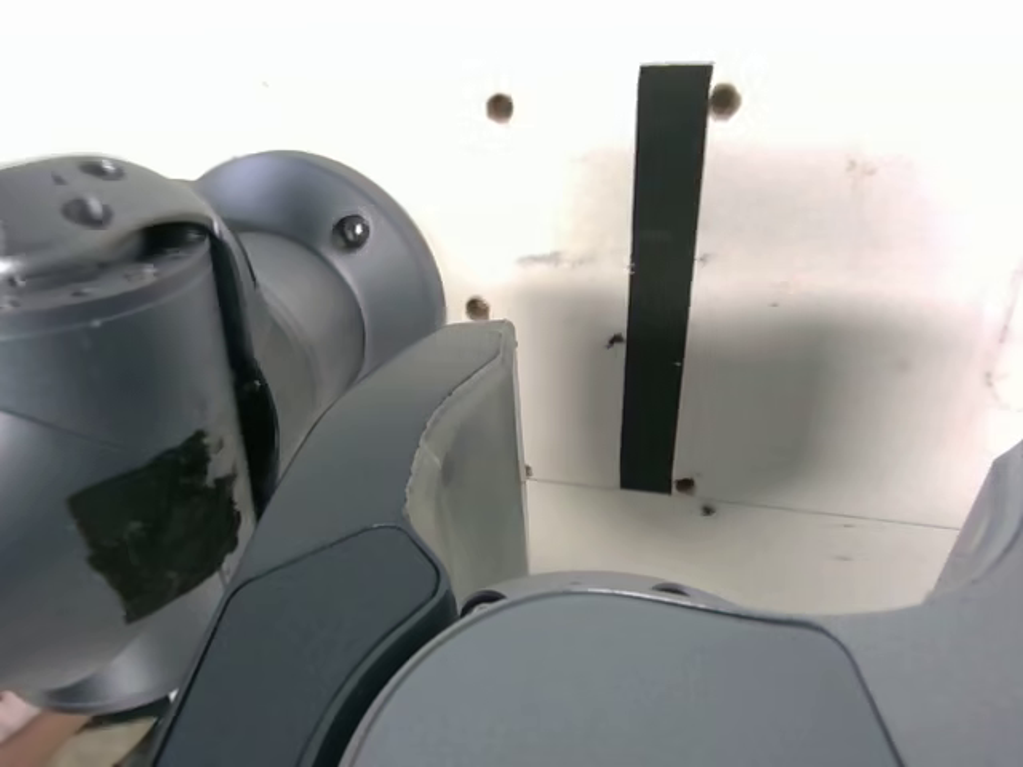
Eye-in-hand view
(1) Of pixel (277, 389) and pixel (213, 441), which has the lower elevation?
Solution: Pixel (277, 389) is lower.
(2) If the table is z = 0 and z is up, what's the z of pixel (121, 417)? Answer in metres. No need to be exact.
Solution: It's 0.12m up.
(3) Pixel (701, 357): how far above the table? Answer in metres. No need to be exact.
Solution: Its height is 0.00m.
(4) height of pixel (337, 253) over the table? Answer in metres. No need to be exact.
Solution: It's 0.02m up.
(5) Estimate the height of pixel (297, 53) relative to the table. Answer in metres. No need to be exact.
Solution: It's 0.00m up.
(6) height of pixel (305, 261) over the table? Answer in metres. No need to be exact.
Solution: It's 0.03m up.
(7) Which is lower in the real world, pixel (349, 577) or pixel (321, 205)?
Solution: Pixel (321, 205) is lower.
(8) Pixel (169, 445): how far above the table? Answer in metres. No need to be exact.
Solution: It's 0.11m up.
